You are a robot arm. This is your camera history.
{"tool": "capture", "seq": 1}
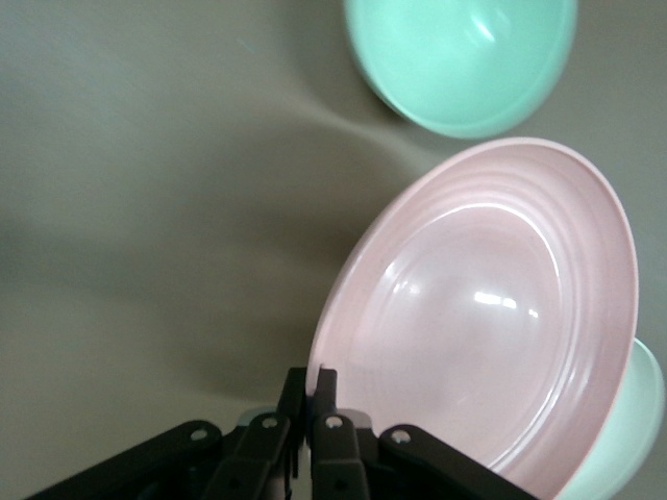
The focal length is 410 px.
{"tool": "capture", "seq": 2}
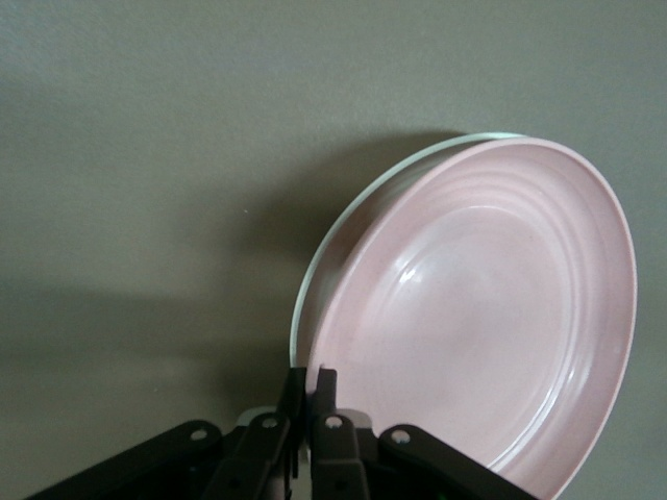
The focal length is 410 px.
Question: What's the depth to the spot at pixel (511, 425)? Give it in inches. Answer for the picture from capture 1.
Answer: About 8.3 in

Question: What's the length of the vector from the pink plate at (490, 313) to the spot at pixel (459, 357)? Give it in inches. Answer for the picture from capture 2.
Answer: About 1.0 in

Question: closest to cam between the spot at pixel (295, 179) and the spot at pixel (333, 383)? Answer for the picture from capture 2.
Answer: The spot at pixel (333, 383)

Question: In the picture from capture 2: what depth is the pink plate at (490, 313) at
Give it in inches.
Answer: About 7.8 in

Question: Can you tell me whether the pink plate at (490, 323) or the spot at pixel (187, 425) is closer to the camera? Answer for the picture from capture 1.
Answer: The spot at pixel (187, 425)

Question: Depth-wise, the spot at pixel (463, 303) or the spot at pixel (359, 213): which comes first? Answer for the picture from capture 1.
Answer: The spot at pixel (463, 303)

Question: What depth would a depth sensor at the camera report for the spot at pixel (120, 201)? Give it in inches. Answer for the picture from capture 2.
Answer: About 6.6 in

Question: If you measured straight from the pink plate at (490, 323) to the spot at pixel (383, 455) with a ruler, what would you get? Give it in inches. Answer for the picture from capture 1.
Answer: About 4.3 in

